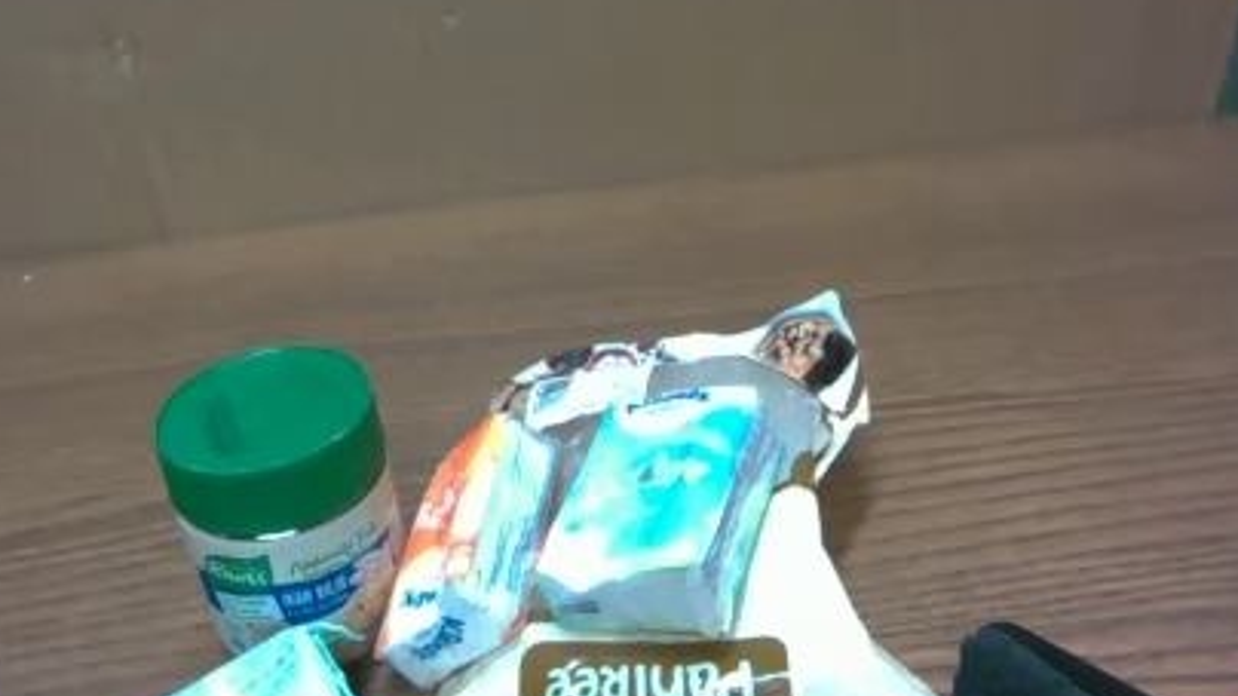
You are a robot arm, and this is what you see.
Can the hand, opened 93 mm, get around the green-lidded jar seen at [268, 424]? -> Yes.
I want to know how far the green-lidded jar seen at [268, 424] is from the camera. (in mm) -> 286 mm.
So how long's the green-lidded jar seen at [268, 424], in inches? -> 3.3 in.
